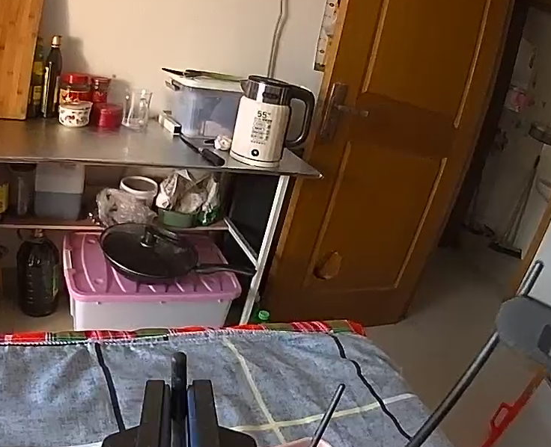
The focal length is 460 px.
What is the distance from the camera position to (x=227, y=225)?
1657 mm

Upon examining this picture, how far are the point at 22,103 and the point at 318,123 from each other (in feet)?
3.022

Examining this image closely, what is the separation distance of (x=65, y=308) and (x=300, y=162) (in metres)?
0.973

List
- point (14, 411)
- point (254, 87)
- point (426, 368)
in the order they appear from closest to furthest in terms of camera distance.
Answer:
1. point (14, 411)
2. point (254, 87)
3. point (426, 368)

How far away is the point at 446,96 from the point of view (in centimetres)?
162.6

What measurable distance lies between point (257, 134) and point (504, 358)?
182.8 centimetres

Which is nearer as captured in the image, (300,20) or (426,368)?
(300,20)

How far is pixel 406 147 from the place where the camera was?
1.648 m

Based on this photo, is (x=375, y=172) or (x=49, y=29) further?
(x=375, y=172)

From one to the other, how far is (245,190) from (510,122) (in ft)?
8.736

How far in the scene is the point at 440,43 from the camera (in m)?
1.500

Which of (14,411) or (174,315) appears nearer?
(14,411)

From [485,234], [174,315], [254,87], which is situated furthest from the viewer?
[485,234]

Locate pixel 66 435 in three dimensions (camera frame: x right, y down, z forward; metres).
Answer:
(-0.199, 0.207, 0.381)

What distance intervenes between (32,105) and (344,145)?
101.5 cm

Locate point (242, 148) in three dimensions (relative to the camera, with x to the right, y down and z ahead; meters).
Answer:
(-0.089, -0.210, 1.279)

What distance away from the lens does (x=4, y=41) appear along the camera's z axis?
1141 mm

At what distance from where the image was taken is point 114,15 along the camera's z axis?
4.345 ft

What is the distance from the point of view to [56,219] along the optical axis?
137.5cm

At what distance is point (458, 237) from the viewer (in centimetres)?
339.7

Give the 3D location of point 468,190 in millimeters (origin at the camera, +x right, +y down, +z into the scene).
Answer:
(1463, -275, 3262)

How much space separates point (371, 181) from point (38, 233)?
3.895 ft

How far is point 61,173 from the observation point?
133.5 centimetres
